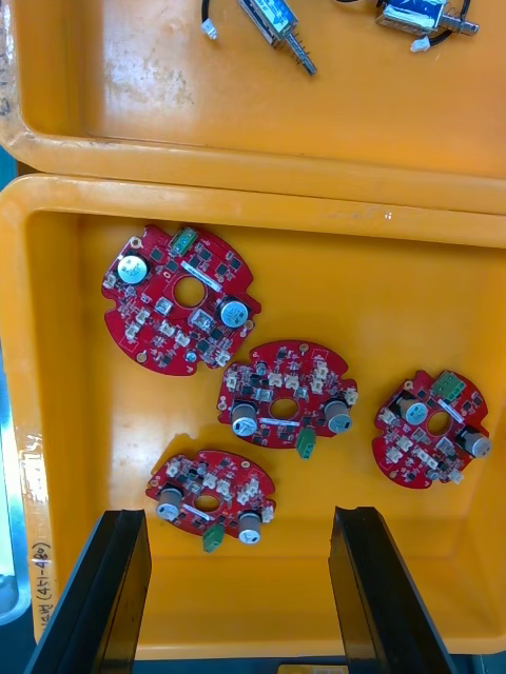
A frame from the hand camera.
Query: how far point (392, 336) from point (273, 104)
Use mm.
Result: 163 mm
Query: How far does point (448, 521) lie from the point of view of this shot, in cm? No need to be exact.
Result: 34 cm
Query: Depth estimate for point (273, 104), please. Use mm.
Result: 228 mm
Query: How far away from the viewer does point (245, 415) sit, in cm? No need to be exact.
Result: 27 cm
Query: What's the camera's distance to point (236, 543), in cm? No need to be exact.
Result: 33 cm
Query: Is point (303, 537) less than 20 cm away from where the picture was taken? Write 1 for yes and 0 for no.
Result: 0
